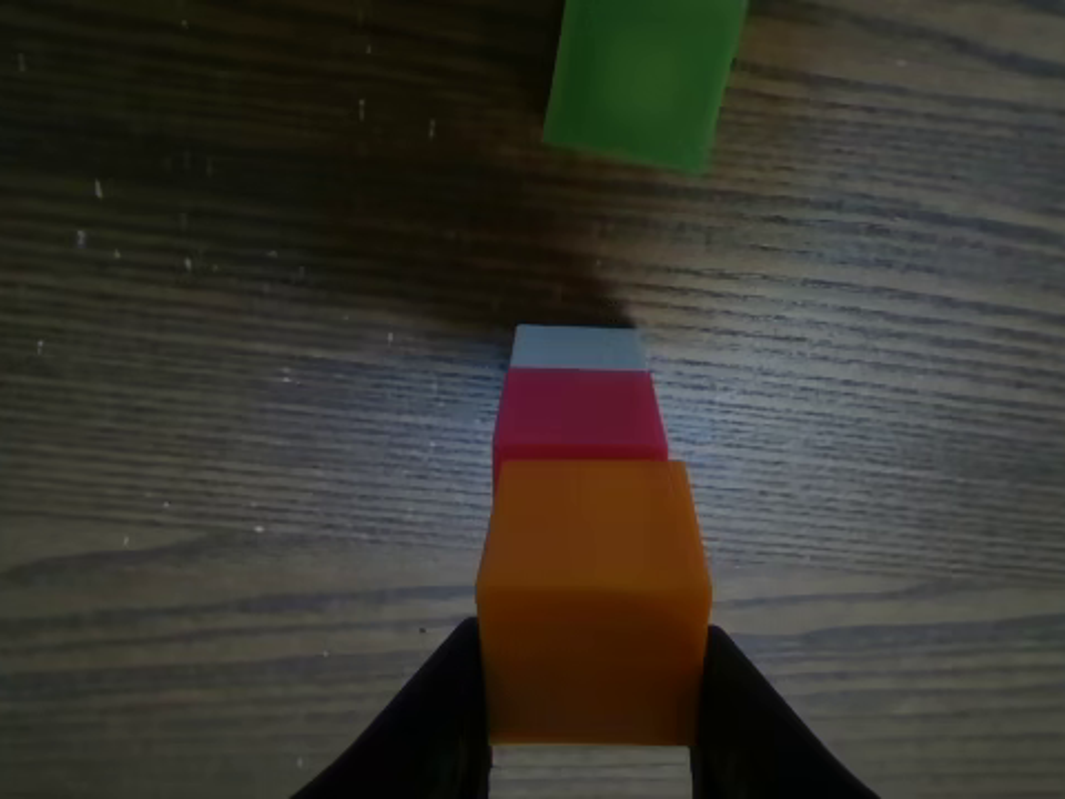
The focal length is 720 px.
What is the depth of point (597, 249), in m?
0.143
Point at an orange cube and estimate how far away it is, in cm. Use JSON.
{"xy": [593, 578], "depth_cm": 7.9}
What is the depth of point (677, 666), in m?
0.081
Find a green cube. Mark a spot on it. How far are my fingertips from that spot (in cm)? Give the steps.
Where the fingertips would meet: pixel (582, 667), depth ≈ 9.6 cm
Green cube: pixel (648, 47), depth ≈ 10.2 cm
Forward = object depth - fingertip depth = 10.2 - 9.6 = 0.6 cm
Right of the fingertips ≈ 0.9 cm
Down from the fingertips ≈ -8.6 cm
Distance = sqrt(forward^2 + right^2 + down^2) = sqrt(0.6^2 + 0.9^2 + (-8.6)^2) = 8.7 cm
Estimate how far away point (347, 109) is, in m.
0.130
